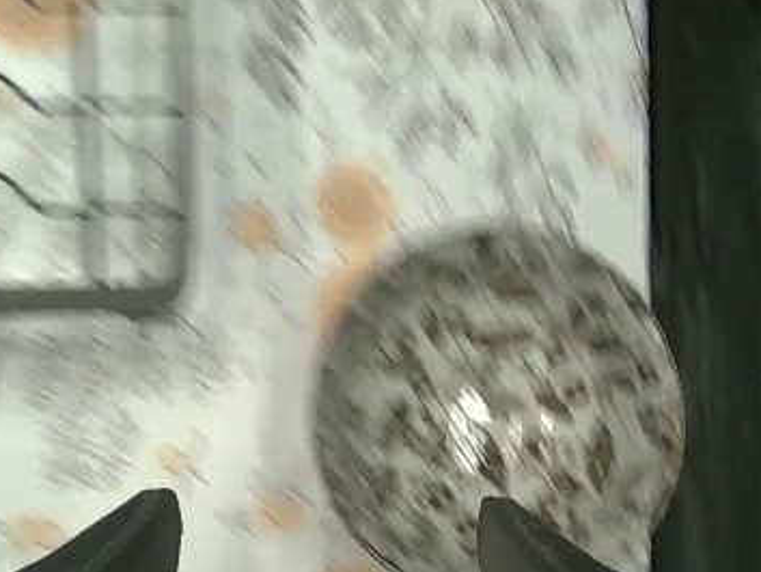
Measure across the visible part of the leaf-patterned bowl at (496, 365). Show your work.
Actual size ≈ 11.5 cm
Edges: (315, 438), (678, 384)
Size in the image = √((678 − 315)² + (438 − 384)²) = 367 px
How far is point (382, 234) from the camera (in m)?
0.316
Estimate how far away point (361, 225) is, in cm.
31.5
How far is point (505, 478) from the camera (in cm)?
30.4
